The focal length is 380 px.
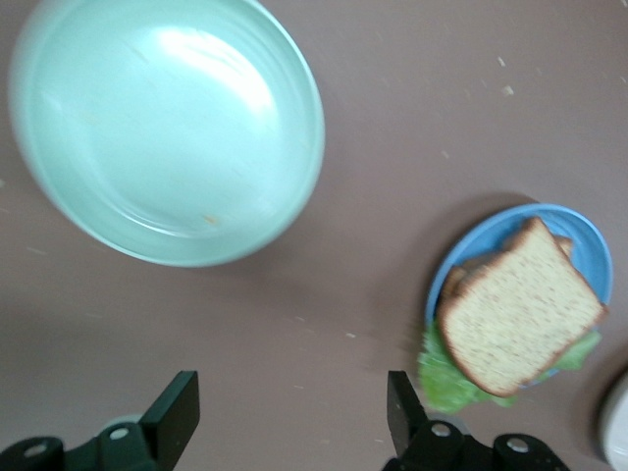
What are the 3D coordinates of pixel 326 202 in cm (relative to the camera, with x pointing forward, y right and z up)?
(32.3, 0.8, 3.1)

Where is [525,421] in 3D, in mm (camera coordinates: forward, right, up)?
(451, 249, -218)

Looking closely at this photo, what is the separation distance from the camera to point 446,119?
321 mm

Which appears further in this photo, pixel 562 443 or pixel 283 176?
pixel 562 443

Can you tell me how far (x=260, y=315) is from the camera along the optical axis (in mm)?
342

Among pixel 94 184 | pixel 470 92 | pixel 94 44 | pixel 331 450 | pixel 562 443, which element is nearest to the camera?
pixel 94 44

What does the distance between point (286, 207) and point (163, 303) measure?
0.439 feet

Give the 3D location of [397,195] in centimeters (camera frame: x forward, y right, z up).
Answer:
(33.4, 7.1, 3.8)

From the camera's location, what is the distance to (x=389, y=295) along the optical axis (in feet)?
1.190

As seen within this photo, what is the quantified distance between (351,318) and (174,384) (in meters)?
0.239

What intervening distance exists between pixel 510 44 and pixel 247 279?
29.6 centimetres

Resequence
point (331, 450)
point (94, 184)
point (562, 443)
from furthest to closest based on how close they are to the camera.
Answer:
point (562, 443) > point (331, 450) > point (94, 184)

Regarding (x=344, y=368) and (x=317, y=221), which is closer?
(x=317, y=221)

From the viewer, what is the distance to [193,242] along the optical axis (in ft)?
0.992

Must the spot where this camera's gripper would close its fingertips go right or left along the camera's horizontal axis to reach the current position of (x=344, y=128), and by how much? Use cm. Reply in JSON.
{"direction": "right", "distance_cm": 3.3}

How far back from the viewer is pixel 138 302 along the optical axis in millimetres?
317

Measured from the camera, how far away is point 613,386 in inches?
18.23

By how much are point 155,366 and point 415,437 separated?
29.4 centimetres

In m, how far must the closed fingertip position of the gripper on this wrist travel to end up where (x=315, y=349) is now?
0.205

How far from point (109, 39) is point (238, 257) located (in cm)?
18.0

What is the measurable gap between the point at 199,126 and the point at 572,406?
522mm

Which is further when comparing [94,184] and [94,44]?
[94,184]

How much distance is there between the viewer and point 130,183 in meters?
0.283

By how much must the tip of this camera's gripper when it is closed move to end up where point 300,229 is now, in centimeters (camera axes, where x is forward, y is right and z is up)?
(16.1, -0.4, 7.1)

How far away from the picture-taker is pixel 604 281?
1.254ft

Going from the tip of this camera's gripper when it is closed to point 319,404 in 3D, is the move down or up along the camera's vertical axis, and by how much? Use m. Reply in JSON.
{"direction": "down", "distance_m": 0.105}

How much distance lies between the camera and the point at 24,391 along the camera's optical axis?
0.321 meters
